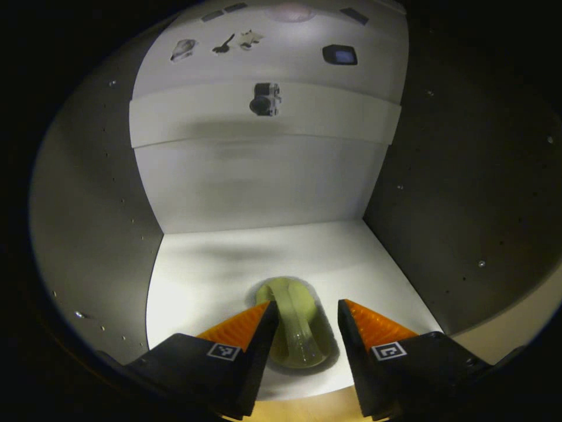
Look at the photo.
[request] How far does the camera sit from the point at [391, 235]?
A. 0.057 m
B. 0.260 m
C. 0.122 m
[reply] B. 0.260 m
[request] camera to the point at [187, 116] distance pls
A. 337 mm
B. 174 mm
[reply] B. 174 mm
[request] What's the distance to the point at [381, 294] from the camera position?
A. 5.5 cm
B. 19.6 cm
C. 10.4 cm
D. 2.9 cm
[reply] B. 19.6 cm
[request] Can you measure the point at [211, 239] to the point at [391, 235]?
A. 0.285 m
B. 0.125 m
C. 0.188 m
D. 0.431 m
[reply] A. 0.285 m
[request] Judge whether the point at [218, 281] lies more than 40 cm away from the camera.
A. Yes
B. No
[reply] B. No
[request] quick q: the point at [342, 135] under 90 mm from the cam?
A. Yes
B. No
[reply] B. No
